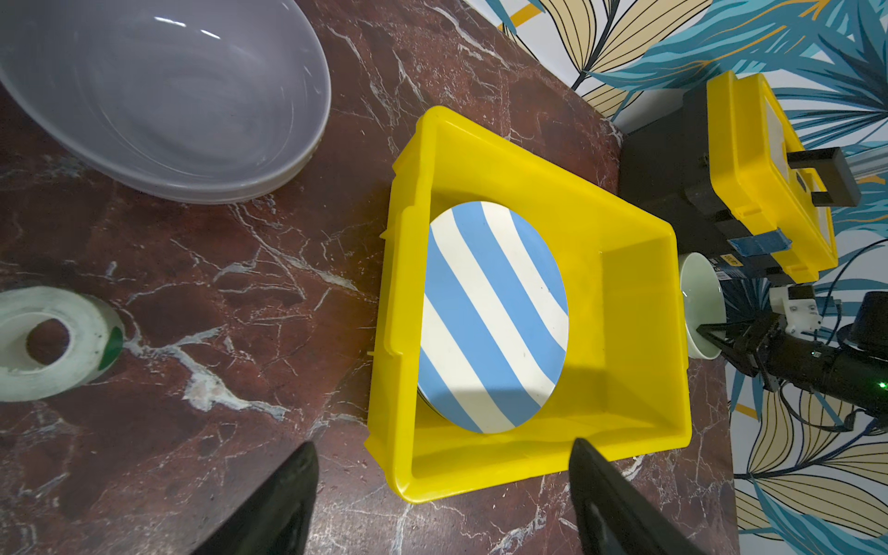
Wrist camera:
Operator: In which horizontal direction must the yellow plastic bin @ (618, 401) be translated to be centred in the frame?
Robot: Left.
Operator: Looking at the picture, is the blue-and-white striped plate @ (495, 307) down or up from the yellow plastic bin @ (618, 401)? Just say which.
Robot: Up.
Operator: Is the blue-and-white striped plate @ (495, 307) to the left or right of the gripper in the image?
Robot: Right.
